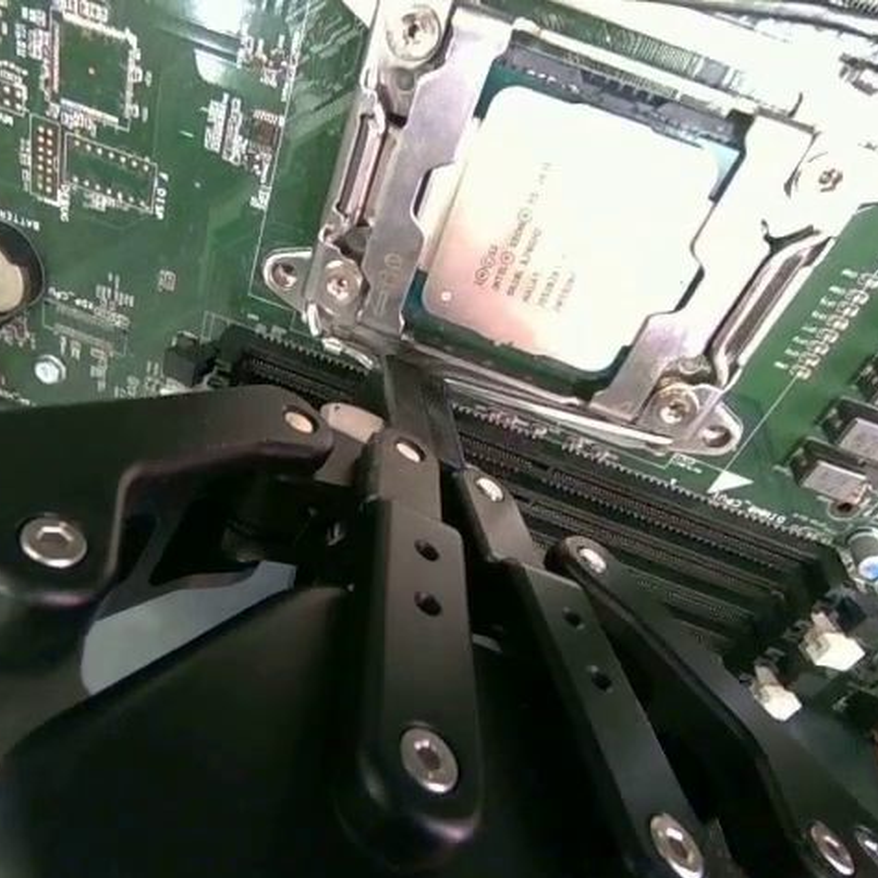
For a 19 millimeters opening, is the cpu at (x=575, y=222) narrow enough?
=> no
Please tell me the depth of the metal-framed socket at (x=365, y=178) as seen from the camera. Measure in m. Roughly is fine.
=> 0.13 meters
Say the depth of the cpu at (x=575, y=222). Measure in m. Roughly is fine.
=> 0.13 meters
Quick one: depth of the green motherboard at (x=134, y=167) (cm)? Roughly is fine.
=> 15 centimeters
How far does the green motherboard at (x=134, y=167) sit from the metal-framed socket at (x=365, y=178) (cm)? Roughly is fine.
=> 5 centimeters
